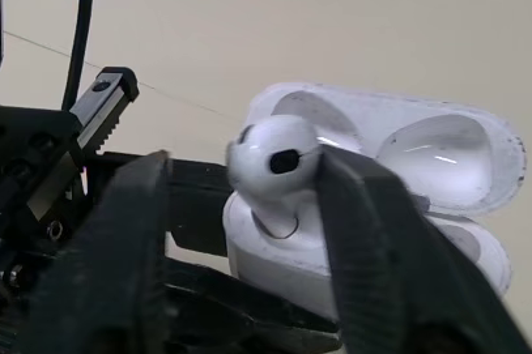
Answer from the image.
Could you estimate the x, y, z coordinates of the earbud relative to the camera? I'd like them in mm, and the axes are x right, y down, z forward.
Answer: (13, 7, 93)
